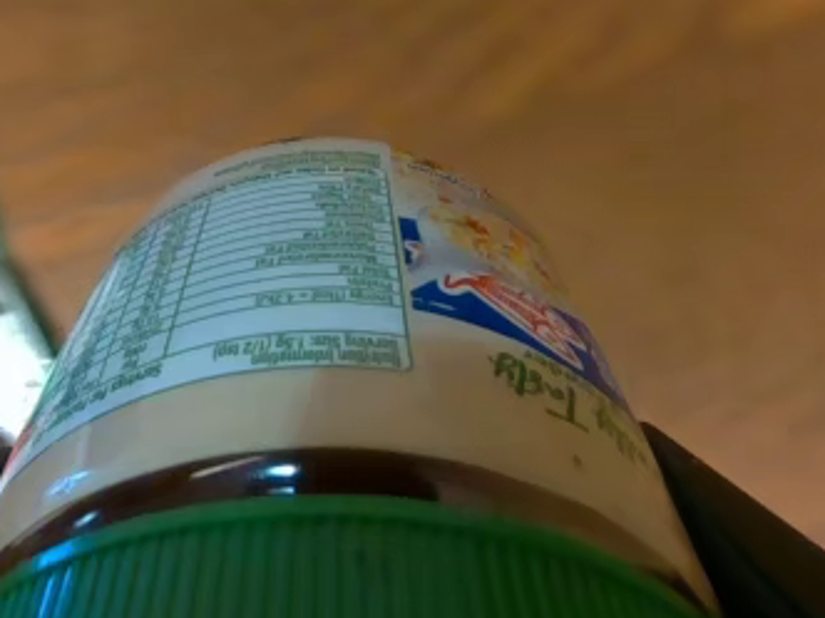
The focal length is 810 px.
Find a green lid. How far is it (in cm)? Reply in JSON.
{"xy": [314, 577], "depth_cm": 5.1}
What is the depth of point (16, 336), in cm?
34.6
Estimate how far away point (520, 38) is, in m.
0.33
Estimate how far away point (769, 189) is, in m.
0.34
